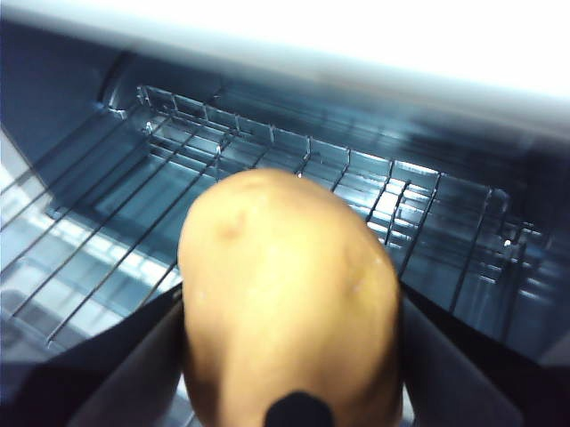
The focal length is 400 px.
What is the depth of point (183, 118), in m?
0.307
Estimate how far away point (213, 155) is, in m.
0.307
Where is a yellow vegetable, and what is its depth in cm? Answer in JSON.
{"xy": [291, 295], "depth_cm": 8.7}
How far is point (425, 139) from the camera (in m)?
0.275
